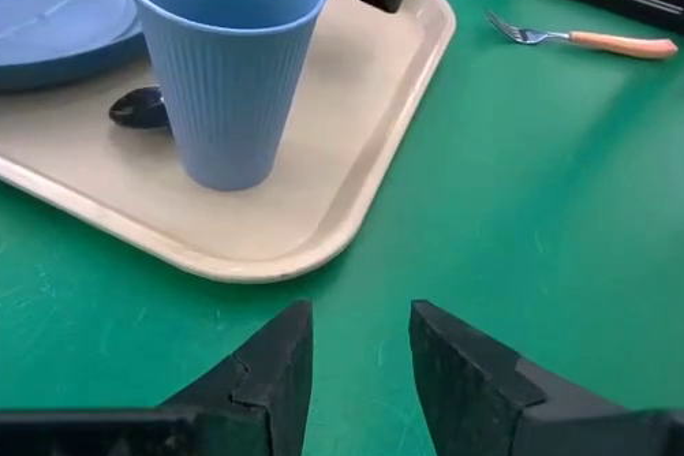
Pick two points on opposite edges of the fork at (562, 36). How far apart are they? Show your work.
Real span ~ 17.9 cm
Opposite edges: (496, 26), (674, 53)
Span in pixels = sqrt((674 - 496)**2 + (53 - 26)**2) = 180 px
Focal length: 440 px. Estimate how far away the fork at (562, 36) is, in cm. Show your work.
Distance from the camera = focal length * real span / span in pixels = 440 * 17.9 / 180 = 43.8 cm
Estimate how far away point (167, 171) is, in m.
0.257
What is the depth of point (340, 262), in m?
0.244
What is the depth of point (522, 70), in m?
0.385
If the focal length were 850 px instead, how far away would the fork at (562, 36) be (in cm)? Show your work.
Distance from the camera = focal length * real span / span in pixels = 850 * 17.9 / 180 = 84.5 cm
